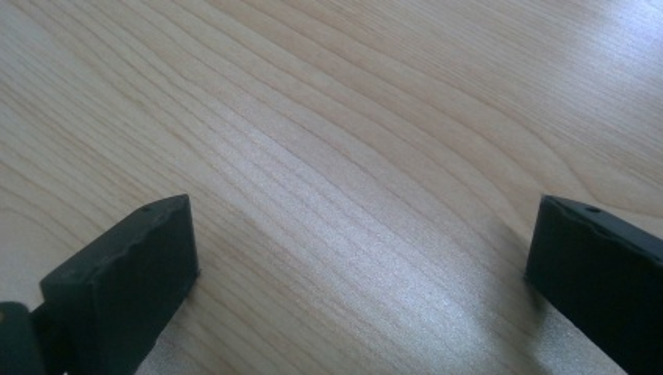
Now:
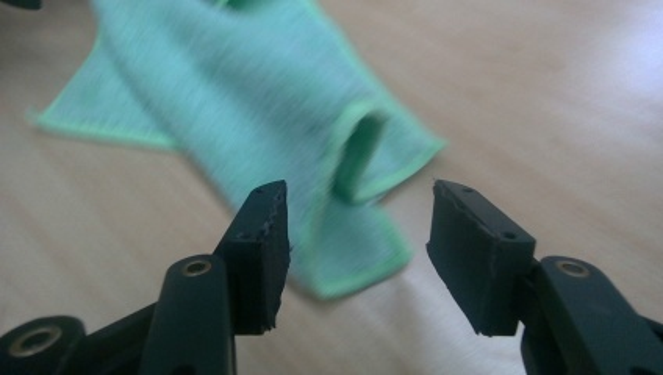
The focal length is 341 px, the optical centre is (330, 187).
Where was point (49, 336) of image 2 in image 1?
on the gripper
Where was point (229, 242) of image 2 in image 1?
on the gripper
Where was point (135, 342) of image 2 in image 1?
on the gripper
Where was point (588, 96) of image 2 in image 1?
out of view
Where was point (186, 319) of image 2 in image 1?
on the gripper
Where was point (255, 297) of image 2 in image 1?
on the gripper
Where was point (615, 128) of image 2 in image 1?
out of view
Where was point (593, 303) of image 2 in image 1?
on the gripper
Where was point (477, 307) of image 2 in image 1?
on the gripper
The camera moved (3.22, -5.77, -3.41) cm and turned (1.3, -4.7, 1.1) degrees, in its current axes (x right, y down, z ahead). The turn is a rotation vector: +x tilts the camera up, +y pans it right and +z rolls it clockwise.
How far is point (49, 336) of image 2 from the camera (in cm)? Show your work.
Same point in image 1: it moves with the camera, so can't triangulate
Depth by eye ≈ 5.2 cm
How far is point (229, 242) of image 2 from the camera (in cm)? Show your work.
Same point in image 1: it moves with the camera, so can't triangulate
Depth by eye ≈ 7.0 cm
